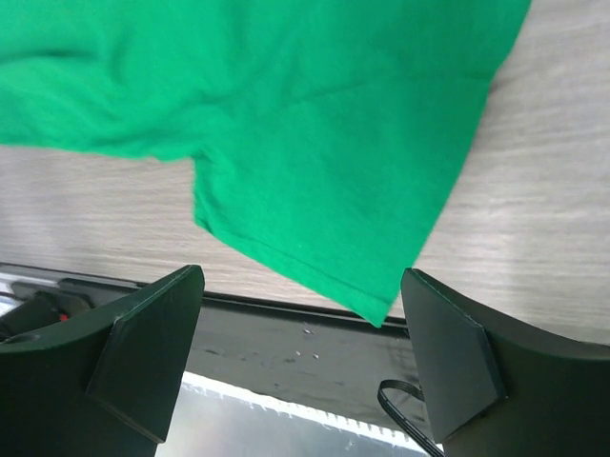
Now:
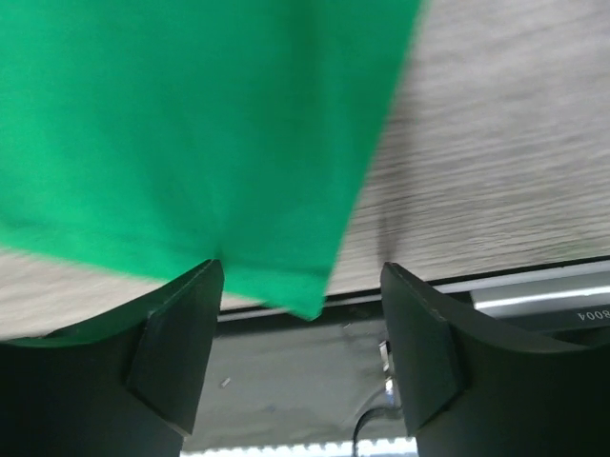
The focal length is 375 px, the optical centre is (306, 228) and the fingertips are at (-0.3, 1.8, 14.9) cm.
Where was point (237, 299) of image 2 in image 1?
[336, 305]
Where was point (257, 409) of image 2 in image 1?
[331, 381]
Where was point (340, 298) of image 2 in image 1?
[399, 322]
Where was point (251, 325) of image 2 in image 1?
[340, 323]
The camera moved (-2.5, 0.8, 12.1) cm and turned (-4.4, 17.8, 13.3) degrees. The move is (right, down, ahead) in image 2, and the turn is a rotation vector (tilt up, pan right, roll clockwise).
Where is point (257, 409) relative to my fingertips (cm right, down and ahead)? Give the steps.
Match in image 1: (331, 381)
Lens distortion: small
Corrected for the turn = (331, 381) rotated by (4.4, -17.8, -13.3) degrees = (246, 354)
Disparity in y = 354 − 409 = -55 px
Pixels from centre = 354 − 228 = 126 px
Depth = (focal length × move down − pixels from centre × move ahead) / disparity = (375 × 0.8 − 126 × 12.1) / (-55) = (300 − 1524.6) / (-55) = -1224.6 / (-55) = 22.3 cm
Right of the camera ≈ -2.9 cm
Down from the camera ≈ 10.9 cm
From the fingertips = (right, down, depth) − fingertips = (-2.9, 10.9, 22.3) − (-0.3, 1.8, 14.9) = (-2.6, 9.1, 7.4) cm
Would closing now pinch that exact spot? no
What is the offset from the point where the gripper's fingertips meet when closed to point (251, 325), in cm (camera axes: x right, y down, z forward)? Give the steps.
Match in image 1: (340, 323)
Lens distortion: small
Corrected for the turn = (340, 323) rotated by (4.4, -17.8, -13.3) degrees = (241, 297)
Disparity in y = 297 − 325 = -28 px
Pixels from centre = 297 − 228 = 69 px
Depth = (focal length × move down − pixels from centre × move ahead) / disparity = (375 × 0.8 − 69 × 12.1) / (-28) = (300 − 834.9) / (-28) = -534.9 / (-28) = 19.1 cm
Right of the camera = (x − centre x) × depth / focal length = (251 − 306) × 19.1 / 375 = -2.8 cm
Down from the camera = (y − centre y) × depth / focal length = (325 − 228) × 19.1 / 375 = 4.9 cm
From the fingertips = (right, down, depth) − fingertips = (-2.8, 4.9, 19.1) − (-0.3, 1.8, 14.9) = (-2.5, 3.1, 4.2) cm
Would closing now pinch that exact spot? no
